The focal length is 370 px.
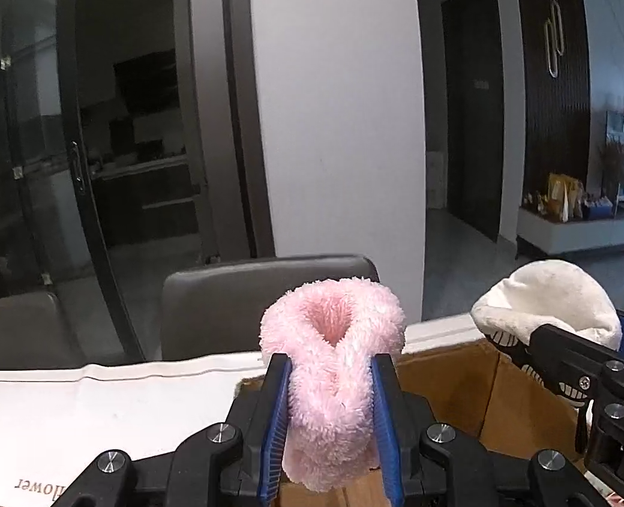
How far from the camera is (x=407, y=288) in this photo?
1496 mm

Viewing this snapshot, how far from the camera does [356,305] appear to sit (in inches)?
5.24

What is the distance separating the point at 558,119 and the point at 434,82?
1.404 metres

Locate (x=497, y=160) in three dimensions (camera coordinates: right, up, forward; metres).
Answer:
(1.391, 0.719, 2.477)

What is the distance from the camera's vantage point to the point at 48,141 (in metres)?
1.178

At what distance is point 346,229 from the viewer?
1365 millimetres

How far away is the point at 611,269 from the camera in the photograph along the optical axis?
6.692 feet

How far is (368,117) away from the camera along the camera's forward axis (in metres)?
1.218

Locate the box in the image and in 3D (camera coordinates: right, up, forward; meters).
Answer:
(461,406), at (0.140, -0.144, 0.307)

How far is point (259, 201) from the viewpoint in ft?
4.231

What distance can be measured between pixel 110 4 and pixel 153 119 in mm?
1269

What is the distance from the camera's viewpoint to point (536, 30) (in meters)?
1.762

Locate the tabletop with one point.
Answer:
[5,421]

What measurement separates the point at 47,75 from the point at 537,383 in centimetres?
171.3

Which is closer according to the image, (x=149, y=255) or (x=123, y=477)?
(x=123, y=477)

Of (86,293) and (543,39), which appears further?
(543,39)

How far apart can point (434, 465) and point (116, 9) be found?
376.8 centimetres

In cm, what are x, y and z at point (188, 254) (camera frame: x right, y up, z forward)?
(-100.1, -0.4, 288.3)
